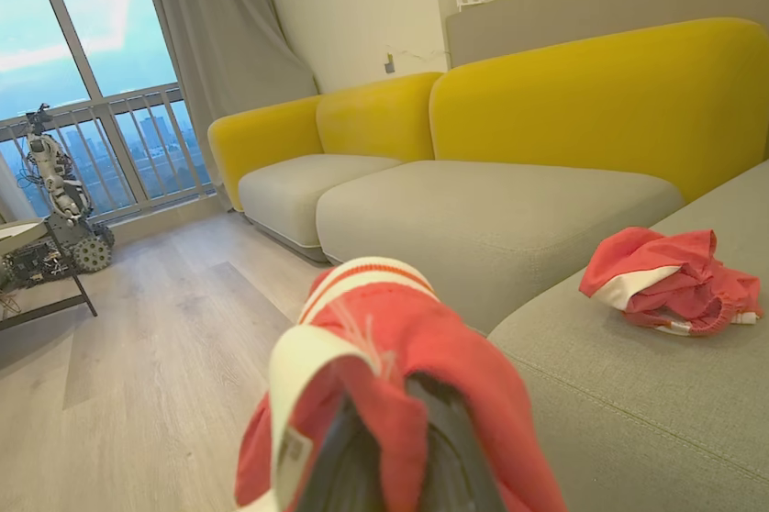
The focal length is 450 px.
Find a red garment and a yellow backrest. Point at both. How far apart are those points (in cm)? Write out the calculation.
Red garment: pixel (657, 276), depth ≈ 48.5 cm
Yellow backrest: pixel (645, 102), depth ≈ 113.1 cm
Offset across the image ≈ 56.5 cm
Depth offset = 113.1 − 48.5 = 64.6 cm
Total distance = √(offset across the image² + depth offset²) = √(56.5² + 64.6²) = 85.8 cm
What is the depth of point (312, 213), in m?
1.879
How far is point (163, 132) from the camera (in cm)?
348.6
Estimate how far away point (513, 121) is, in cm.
153.5
